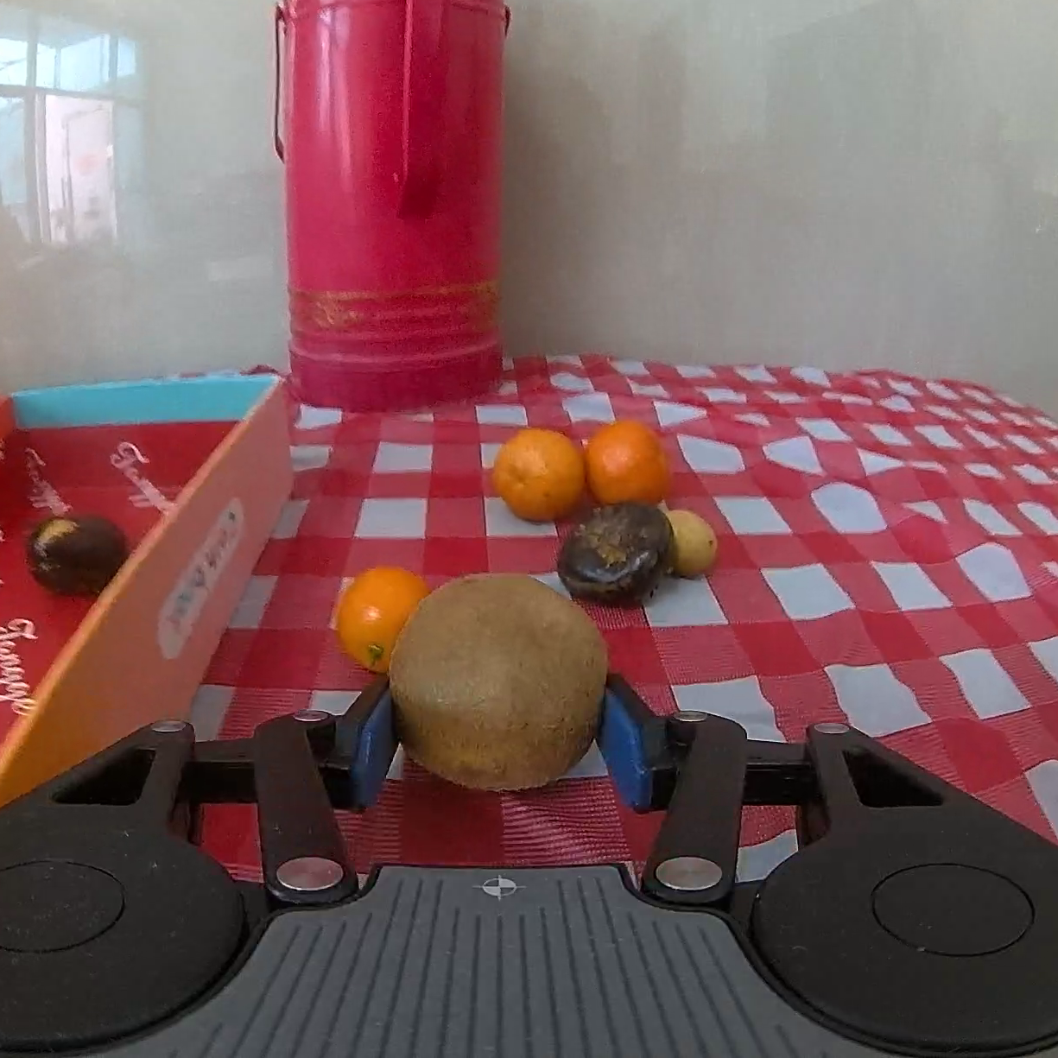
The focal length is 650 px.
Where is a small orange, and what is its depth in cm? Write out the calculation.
Location: (380, 618)
Opposite edges: (350, 658), (399, 567)
Span in pixels = sqrt((399 - 350)^2 + (658 - 567)^2) = 103 px
True span: about 2.9 cm
Depth = focal length * true span / span in pixels = 650 * 2.9 / 103 = 18.3 cm
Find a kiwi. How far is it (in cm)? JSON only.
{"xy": [498, 679], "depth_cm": 11.9}
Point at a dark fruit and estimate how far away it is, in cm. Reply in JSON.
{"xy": [615, 554], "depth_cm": 20.3}
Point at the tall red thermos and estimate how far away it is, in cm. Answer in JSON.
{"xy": [393, 169], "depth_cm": 29.4}
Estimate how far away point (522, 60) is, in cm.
37.9
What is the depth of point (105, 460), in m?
0.265
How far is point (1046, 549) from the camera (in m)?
0.243
